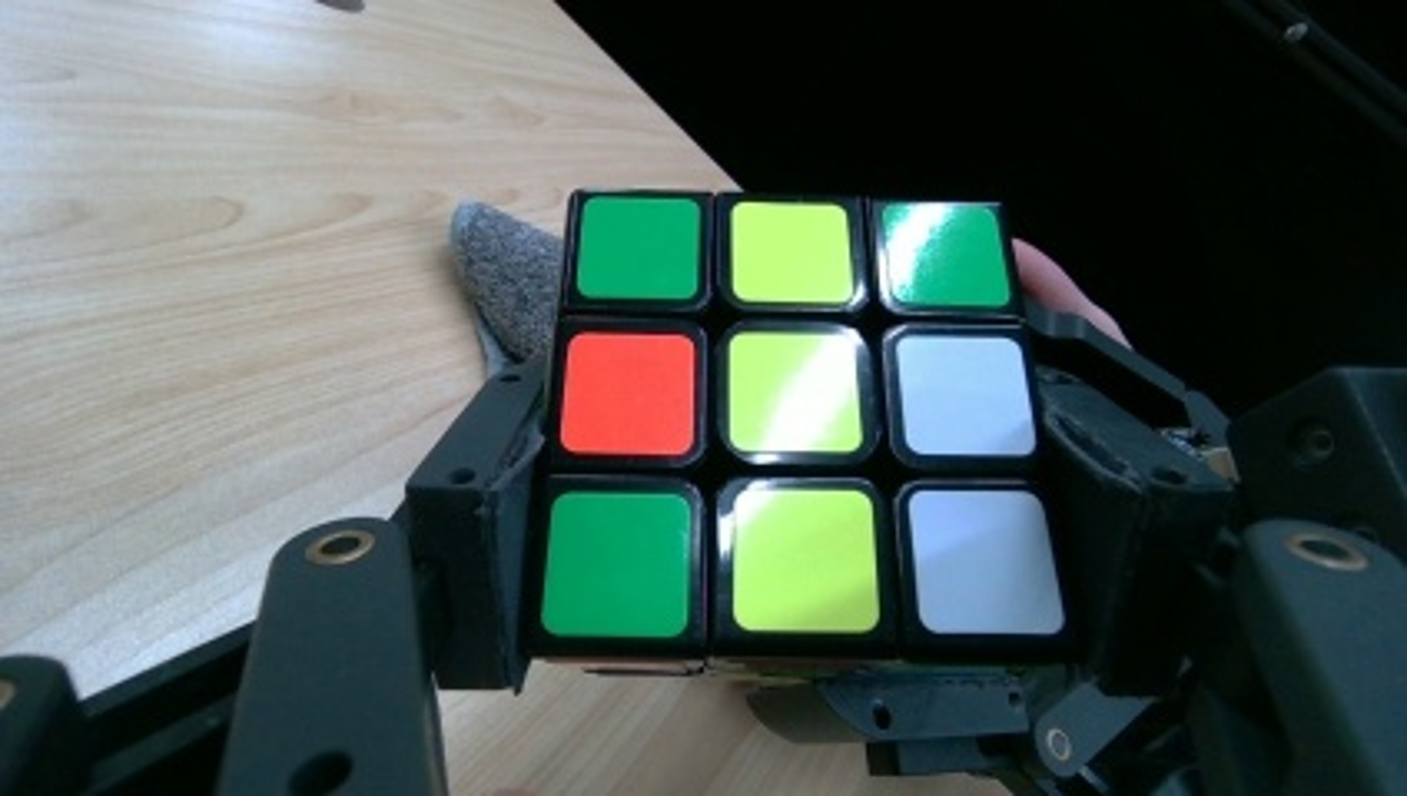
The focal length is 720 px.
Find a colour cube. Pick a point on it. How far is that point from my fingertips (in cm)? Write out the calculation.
Where the fingertips would meet: pixel (764, 445), depth ~ 11.4 cm
Colour cube: pixel (794, 519), depth ~ 8.5 cm
Forward = object depth - fingertip depth = 8.5 - 11.4 = -2.9 cm
Right of the fingertips ~ 0.1 cm
Down from the fingertips ~ 0.7 cm
Total distance = sqrt(forward**2 + right**2 + down**2) = sqrt((-2.9)**2 + 0.1**2 + 0.7**2) = 3.0 cm
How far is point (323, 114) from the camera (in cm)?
29.7
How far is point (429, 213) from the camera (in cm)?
29.6
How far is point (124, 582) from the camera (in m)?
0.148
